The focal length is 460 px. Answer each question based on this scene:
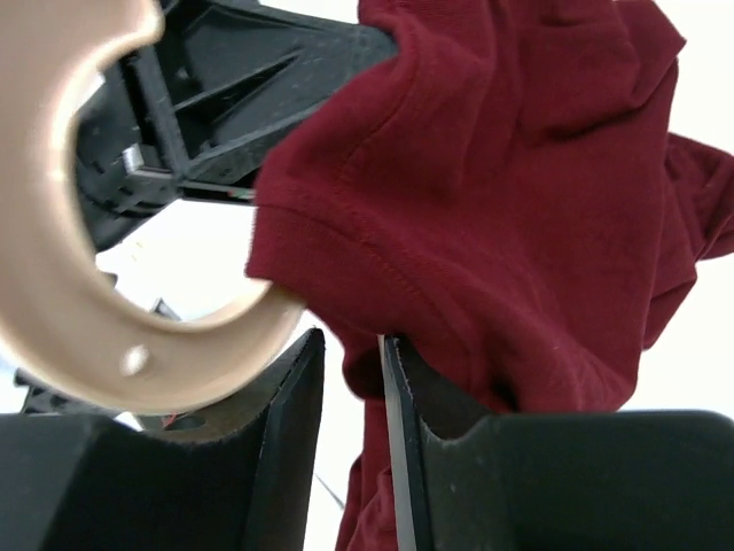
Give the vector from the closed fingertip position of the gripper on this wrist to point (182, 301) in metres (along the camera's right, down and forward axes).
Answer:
(-0.207, 0.006, 0.366)

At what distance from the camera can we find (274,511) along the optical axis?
77 mm

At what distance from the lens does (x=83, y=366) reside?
87mm

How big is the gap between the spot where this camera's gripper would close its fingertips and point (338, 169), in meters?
0.058

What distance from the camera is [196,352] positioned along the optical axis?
0.100 meters

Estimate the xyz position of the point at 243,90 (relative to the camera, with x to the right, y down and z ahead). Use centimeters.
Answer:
(-4.3, -6.4, 15.3)

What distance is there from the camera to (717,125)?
0.872 ft

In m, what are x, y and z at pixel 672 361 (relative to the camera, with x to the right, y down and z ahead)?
(0.168, 0.045, 0.248)

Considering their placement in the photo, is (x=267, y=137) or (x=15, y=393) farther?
(x=15, y=393)

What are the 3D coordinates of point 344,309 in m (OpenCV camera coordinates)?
(-0.006, 0.008, 0.119)

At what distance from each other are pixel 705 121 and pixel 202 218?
0.483 meters

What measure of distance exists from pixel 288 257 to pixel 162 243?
522mm

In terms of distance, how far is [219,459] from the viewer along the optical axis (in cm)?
5.2

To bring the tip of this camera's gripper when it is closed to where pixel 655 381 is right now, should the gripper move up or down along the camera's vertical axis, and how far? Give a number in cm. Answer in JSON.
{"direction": "down", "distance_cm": 3.8}

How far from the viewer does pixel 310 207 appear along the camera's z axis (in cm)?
11.0

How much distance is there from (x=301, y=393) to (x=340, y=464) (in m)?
0.268

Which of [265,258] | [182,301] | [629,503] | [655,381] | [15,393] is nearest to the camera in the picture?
[629,503]

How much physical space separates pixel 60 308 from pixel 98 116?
12.6 cm

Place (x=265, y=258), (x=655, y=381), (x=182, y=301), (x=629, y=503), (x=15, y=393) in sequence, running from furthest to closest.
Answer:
(x=182, y=301)
(x=15, y=393)
(x=655, y=381)
(x=265, y=258)
(x=629, y=503)

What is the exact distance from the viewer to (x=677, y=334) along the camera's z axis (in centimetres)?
25.0

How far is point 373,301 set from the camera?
121 millimetres

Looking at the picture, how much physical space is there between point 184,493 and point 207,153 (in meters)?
0.127

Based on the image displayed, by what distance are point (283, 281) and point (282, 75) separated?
7.8 centimetres

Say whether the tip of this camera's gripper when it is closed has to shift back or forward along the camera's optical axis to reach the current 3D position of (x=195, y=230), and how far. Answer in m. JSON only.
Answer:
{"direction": "forward", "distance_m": 0.389}

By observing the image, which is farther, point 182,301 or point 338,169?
point 182,301

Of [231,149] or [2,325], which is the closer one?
[2,325]

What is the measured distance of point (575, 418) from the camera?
1.33 inches
